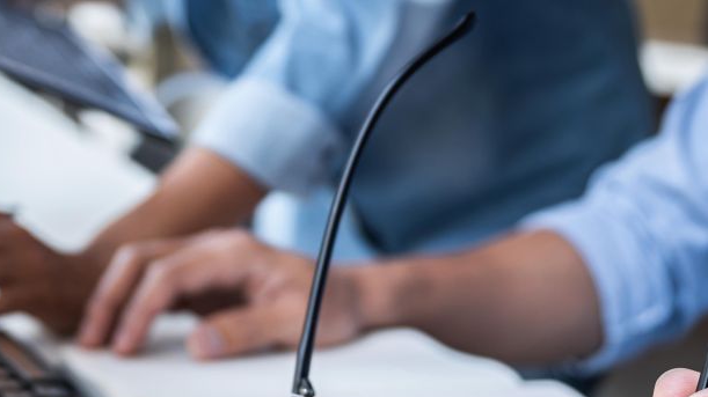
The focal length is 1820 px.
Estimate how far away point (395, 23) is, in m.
0.957
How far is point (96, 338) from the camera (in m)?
0.835
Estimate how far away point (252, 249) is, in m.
0.856
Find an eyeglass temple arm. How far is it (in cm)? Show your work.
Position in the image: (341, 204)
Endpoints: (292, 391), (469, 13)
Apparent size = √((469 − 292)² + (391 − 13)²) = 417 px
True size ≈ 13.9 cm
Distance from the camera = focal length × true size / apparent size = 1820 × 13.9 / 417 = 60.7 cm
